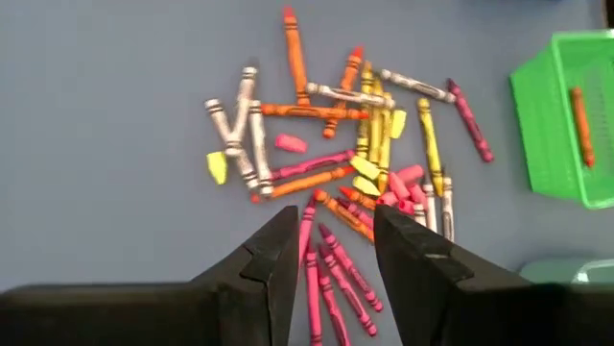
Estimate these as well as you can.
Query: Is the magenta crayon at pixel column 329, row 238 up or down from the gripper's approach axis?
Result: down
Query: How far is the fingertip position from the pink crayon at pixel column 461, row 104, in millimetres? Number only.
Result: 254
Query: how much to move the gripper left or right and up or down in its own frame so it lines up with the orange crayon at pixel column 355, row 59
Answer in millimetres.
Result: right: 34 / up: 52
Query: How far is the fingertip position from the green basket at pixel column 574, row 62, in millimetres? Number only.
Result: 373
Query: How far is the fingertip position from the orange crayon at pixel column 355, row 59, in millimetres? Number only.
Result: 211
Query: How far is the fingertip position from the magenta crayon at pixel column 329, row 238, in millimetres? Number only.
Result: 156
